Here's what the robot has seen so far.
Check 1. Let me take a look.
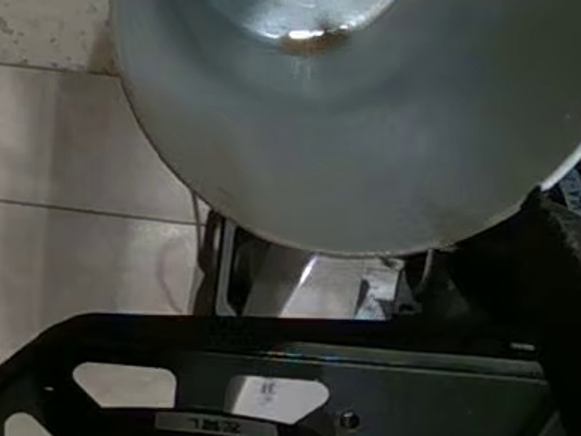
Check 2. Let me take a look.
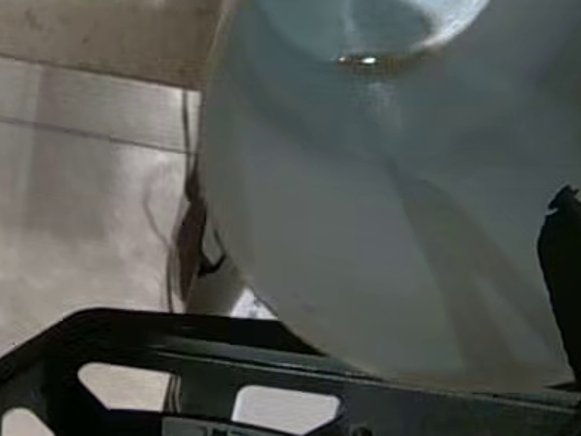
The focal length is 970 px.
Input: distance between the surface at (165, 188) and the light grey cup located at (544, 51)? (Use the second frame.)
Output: 1057 mm.
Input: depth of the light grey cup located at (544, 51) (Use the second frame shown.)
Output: 202 mm.
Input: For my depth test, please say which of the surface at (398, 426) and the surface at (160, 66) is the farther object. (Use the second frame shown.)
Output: The surface at (398, 426).
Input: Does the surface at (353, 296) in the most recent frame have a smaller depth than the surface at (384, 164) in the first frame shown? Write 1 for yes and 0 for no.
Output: 1
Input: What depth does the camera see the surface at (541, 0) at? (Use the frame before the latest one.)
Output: 182 mm.
